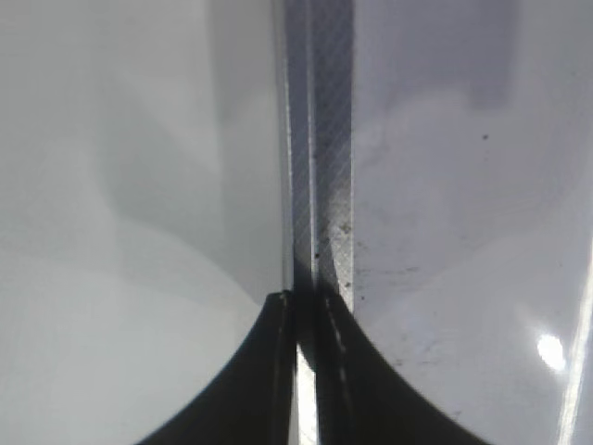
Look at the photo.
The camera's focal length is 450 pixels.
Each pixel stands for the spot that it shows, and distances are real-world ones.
distance from point 536,336 to point 344,67: 10.6 centimetres
distance from point 499,103 to point 477,424: 10.5 centimetres
distance from point 551,84 to point 141,69: 10.6 centimetres
